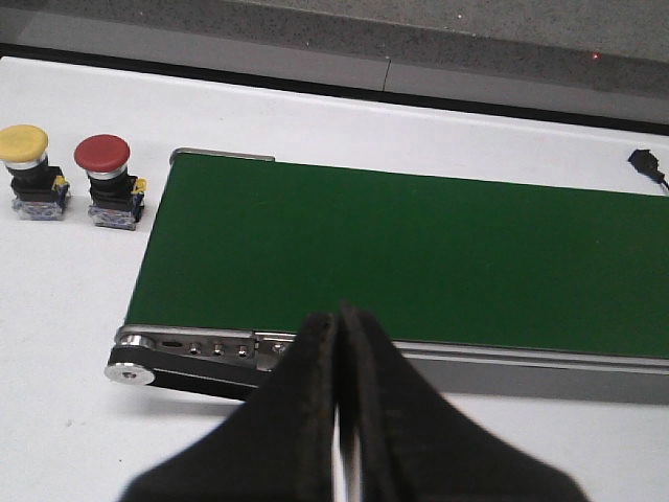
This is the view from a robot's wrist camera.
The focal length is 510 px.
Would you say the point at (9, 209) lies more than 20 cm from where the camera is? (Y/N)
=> Y
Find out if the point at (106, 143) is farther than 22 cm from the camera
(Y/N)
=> Y
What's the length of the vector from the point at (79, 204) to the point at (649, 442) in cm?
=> Approx. 48.0 cm
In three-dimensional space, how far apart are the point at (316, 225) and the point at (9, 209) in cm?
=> Approx. 26.1 cm
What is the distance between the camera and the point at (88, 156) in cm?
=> Approx. 37.6 cm
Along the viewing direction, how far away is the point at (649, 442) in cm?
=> Approx. 36.8 cm
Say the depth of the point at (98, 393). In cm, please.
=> Approx. 34.3 cm
